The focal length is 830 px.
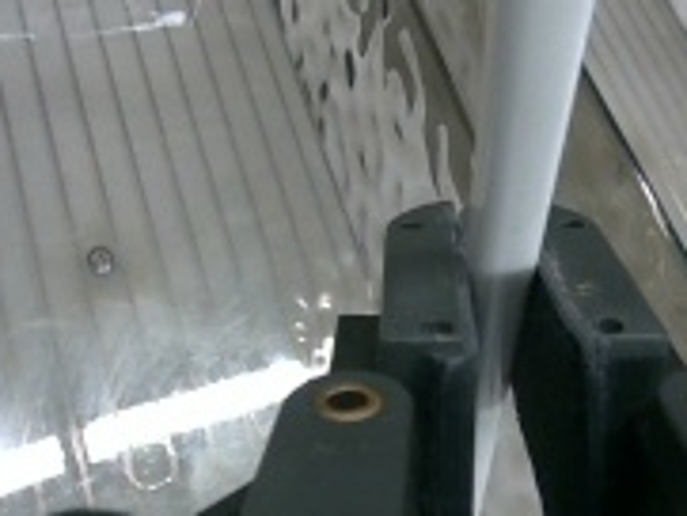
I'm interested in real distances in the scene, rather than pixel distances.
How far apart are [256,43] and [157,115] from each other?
0.145ft

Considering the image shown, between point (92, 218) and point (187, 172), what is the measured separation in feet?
0.100

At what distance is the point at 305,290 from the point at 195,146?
0.179 ft

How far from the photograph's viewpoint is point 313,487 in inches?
2.42

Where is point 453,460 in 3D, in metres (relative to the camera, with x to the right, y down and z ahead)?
(0.011, 0.019, 0.079)

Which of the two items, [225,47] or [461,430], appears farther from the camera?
[225,47]

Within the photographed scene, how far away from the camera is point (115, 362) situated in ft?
0.710

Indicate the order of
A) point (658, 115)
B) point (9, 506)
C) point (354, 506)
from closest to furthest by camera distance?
point (354, 506)
point (9, 506)
point (658, 115)

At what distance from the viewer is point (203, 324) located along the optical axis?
227mm

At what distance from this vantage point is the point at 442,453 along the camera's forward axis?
7.9 cm

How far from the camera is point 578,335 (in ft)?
0.254

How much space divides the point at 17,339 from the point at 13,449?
0.088ft

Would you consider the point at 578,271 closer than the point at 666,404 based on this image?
No

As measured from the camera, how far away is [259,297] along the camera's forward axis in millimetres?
235

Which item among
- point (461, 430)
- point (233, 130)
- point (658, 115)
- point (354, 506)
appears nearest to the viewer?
point (354, 506)

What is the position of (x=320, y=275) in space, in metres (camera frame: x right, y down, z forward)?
(-0.006, 0.005, 0.244)

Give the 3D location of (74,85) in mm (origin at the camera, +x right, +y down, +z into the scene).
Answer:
(-78, -50, 244)

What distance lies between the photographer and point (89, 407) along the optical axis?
0.210 meters

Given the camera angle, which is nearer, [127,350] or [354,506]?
[354,506]

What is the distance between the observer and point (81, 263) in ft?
0.734

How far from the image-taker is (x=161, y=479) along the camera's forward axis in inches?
8.22

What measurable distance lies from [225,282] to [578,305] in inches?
6.37

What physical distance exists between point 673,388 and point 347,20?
0.186m
